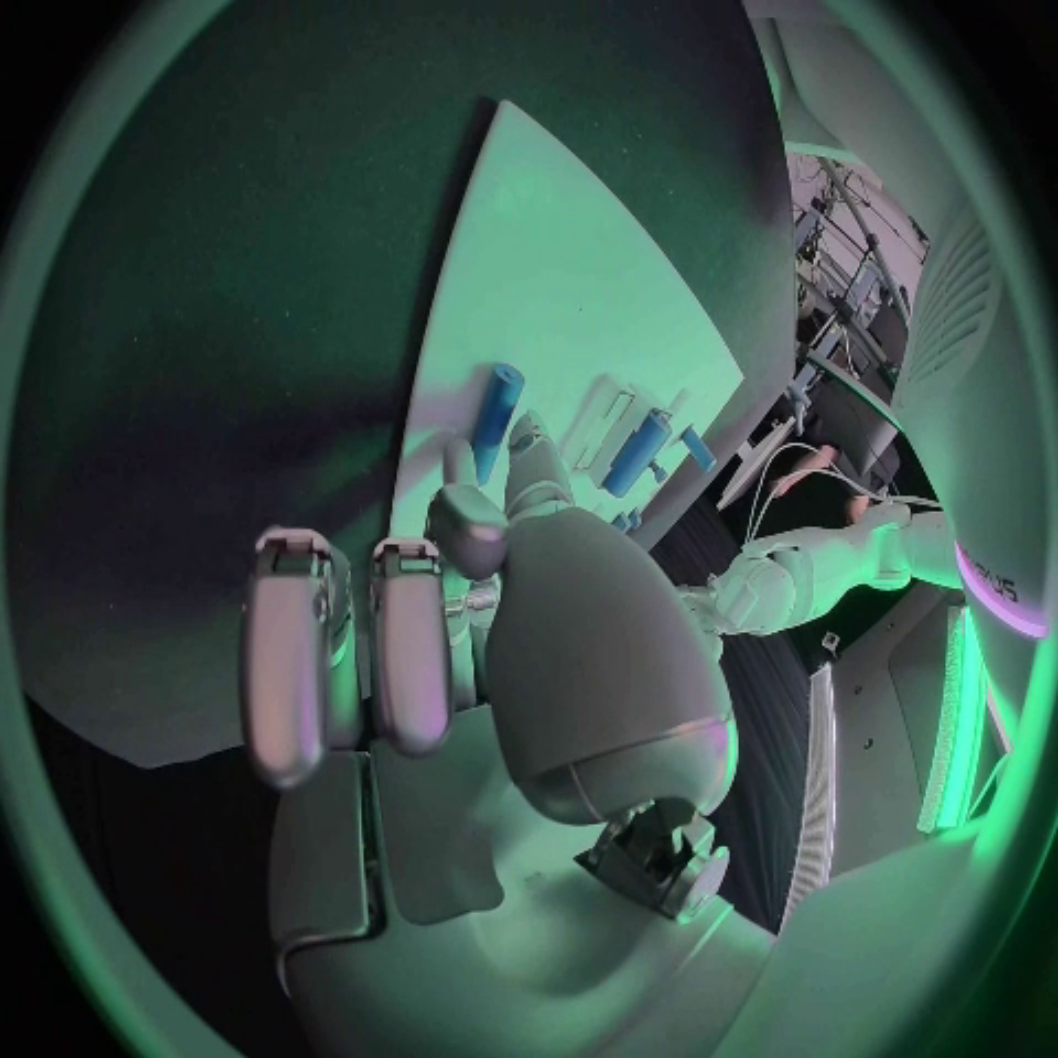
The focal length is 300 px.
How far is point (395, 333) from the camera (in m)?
0.09
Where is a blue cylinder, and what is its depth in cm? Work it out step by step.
Pixel: (640, 450)
Opposite edges: (610, 489), (664, 417)
Size in pixels = √((664 − 610)² + (489 − 417)²) = 90 px
True size ≈ 5.9 cm
Distance = focal length × true size ÷ size in pixels = 300 × 5.9 ÷ 90 = 19.7 cm
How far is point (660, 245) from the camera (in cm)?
11.3
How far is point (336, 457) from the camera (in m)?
0.11
